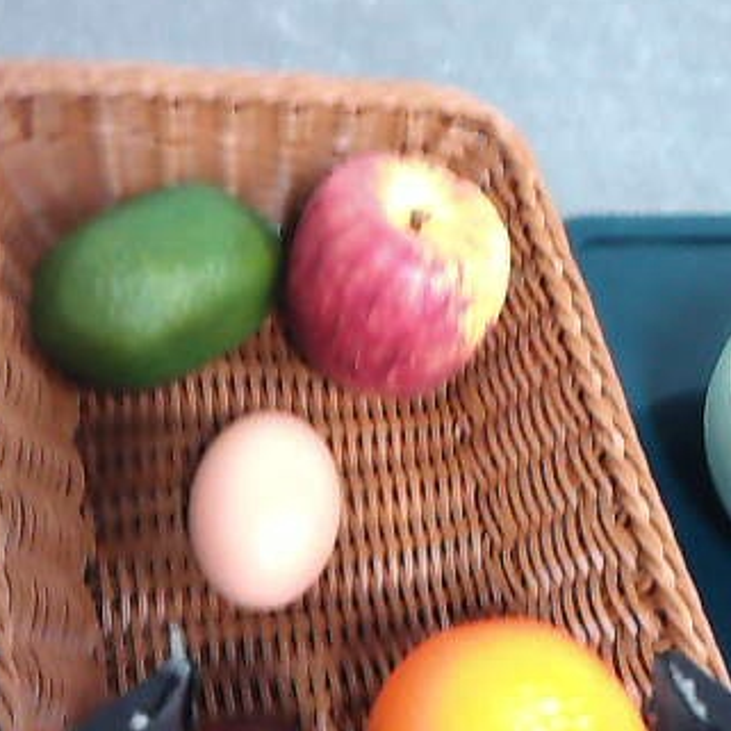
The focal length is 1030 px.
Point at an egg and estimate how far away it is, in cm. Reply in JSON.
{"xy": [265, 481], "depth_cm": 29.6}
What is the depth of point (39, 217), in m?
0.338
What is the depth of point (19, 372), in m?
0.294
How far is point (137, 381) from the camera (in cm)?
31.3
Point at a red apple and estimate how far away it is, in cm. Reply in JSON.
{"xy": [401, 249], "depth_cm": 30.8}
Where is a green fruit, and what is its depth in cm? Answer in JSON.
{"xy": [160, 283], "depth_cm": 29.8}
